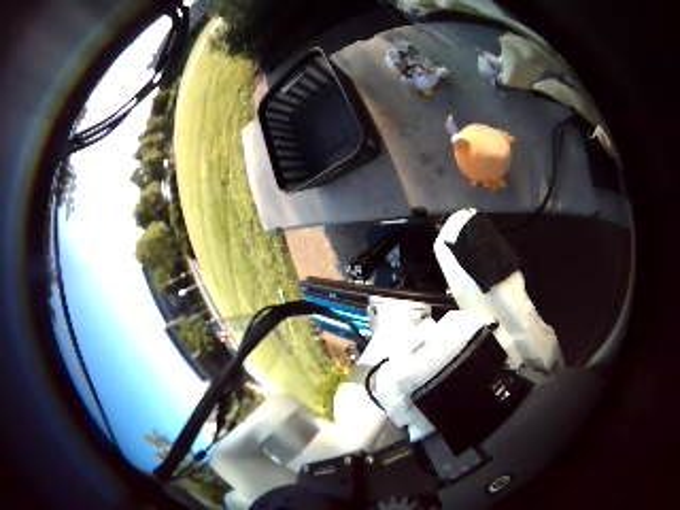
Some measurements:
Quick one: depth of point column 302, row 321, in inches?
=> 83.1 in
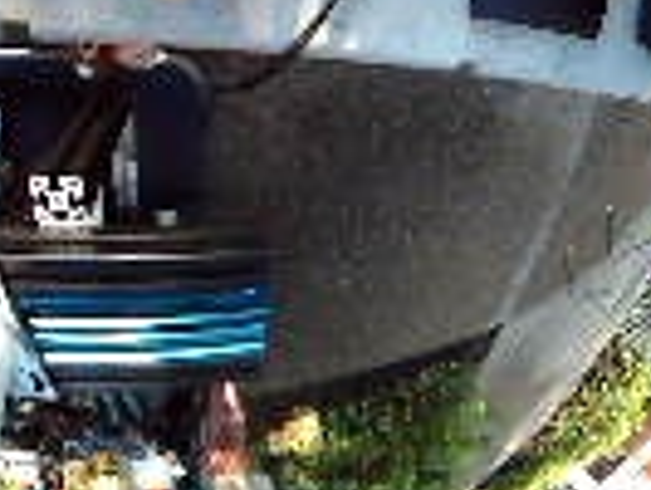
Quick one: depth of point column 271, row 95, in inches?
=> 36.4 in
